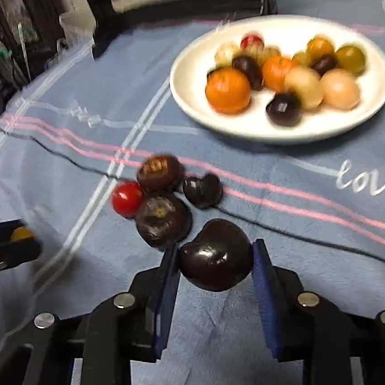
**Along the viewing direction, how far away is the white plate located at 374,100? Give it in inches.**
Roughly 9.2 in.

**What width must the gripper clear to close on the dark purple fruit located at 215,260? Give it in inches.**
Best guess: 1.2 in.

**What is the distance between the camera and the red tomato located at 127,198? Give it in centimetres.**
The depth is 22.9 cm.

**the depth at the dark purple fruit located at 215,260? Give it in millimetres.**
The depth is 110 mm.

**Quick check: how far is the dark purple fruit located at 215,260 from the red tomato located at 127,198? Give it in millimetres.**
Approximately 143 mm.

